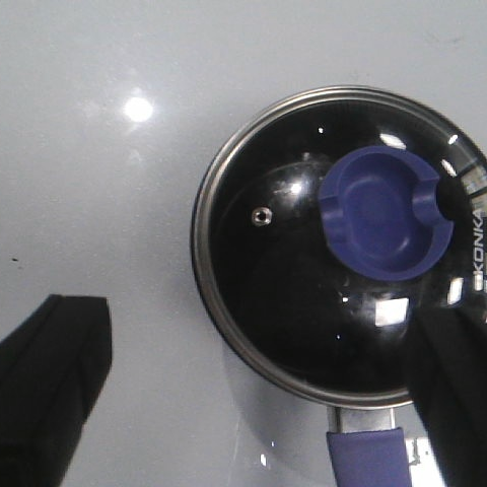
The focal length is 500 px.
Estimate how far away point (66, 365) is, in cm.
8.4
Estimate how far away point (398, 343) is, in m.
0.242
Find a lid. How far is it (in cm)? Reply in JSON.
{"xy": [354, 238], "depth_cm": 21.7}
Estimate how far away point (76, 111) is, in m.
0.365
